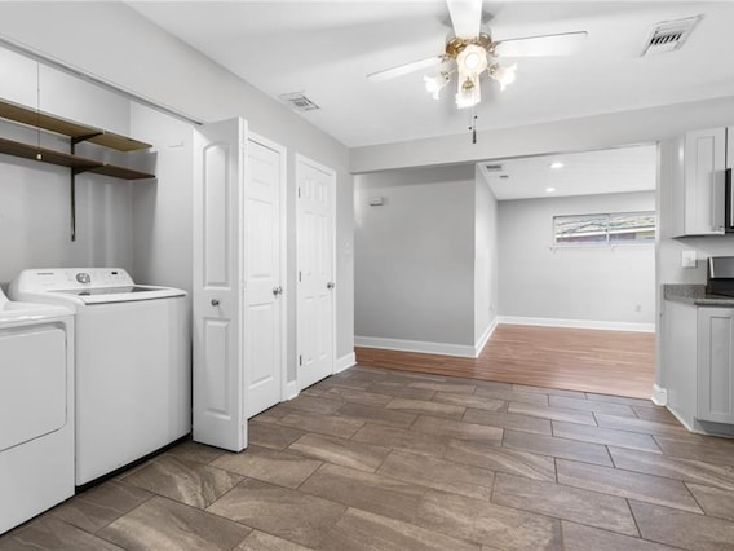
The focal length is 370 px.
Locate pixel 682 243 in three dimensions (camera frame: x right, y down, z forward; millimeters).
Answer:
(2669, -269, 3196)

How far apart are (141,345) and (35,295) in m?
0.61

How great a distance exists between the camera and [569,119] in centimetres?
349

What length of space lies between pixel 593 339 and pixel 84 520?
656 cm

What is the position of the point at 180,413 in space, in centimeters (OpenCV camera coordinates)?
(-123, 91, 245)

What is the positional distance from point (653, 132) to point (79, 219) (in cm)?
465

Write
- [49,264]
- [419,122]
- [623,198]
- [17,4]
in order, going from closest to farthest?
[17,4] < [49,264] < [419,122] < [623,198]

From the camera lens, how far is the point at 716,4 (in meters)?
2.02

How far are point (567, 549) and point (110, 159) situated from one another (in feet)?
12.2

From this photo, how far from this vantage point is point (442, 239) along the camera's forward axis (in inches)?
199

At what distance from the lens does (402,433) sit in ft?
8.66

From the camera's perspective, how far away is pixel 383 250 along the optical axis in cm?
545

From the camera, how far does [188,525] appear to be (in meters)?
1.69

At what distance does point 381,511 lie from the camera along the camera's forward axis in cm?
180

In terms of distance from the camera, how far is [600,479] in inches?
82.3

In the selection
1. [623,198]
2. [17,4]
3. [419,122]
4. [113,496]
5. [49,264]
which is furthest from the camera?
[623,198]

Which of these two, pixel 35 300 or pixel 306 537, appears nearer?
pixel 306 537

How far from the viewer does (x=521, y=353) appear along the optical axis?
16.8ft

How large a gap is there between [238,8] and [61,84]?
4.95 ft

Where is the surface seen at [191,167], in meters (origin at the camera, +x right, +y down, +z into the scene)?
(-1.27, -0.78, 2.70)

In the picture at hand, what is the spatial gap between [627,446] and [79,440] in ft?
10.7

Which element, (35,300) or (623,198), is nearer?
(35,300)

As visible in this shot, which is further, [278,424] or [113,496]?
[278,424]
